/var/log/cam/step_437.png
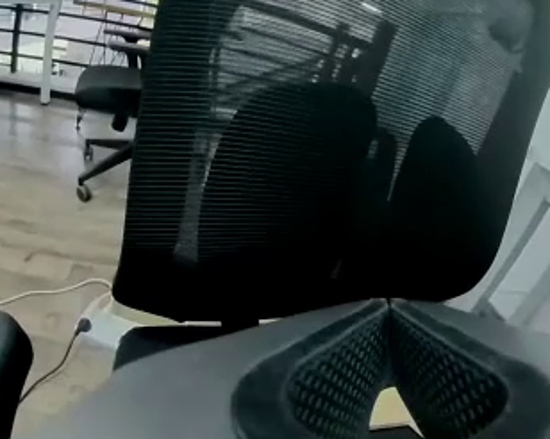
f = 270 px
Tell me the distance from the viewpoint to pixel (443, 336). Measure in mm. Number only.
73

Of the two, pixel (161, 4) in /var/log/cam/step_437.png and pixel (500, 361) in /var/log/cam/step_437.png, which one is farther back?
pixel (161, 4) in /var/log/cam/step_437.png

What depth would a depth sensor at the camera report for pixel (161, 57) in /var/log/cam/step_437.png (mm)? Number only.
220

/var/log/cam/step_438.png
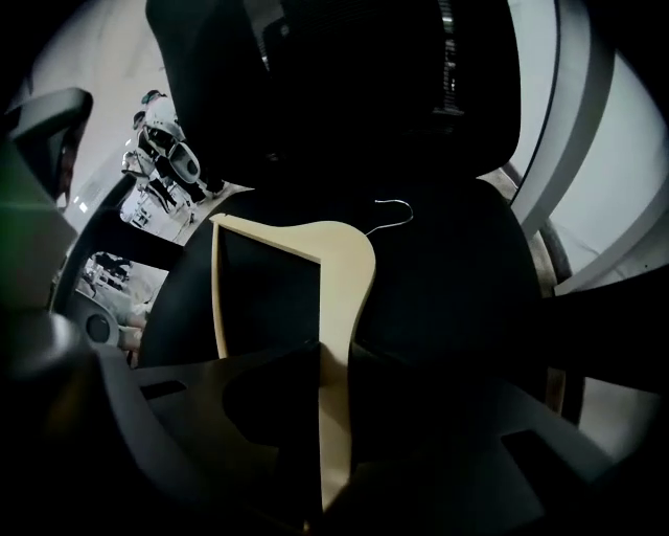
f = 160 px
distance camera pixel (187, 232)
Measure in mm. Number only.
1603

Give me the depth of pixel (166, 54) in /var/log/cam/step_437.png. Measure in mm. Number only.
219

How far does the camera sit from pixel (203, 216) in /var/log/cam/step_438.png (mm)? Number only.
1665

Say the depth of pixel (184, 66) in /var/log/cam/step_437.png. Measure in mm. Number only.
224

